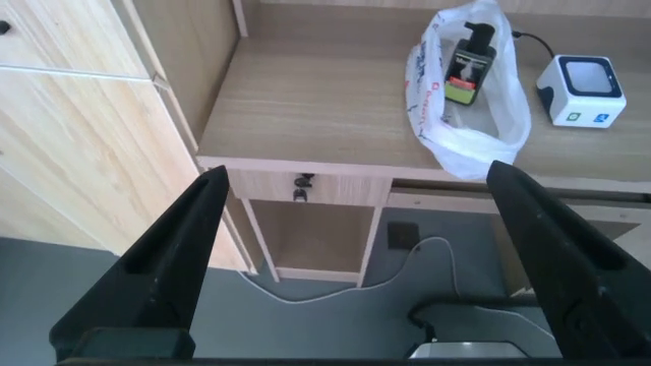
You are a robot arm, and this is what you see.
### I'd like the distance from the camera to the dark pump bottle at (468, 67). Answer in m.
~0.543 metres

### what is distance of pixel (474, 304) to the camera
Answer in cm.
~109.6 centimetres

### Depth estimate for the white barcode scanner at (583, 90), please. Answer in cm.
~54.1 centimetres

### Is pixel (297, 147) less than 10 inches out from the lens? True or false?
false

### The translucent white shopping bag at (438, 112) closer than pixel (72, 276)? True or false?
true

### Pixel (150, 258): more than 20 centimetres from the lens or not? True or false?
false

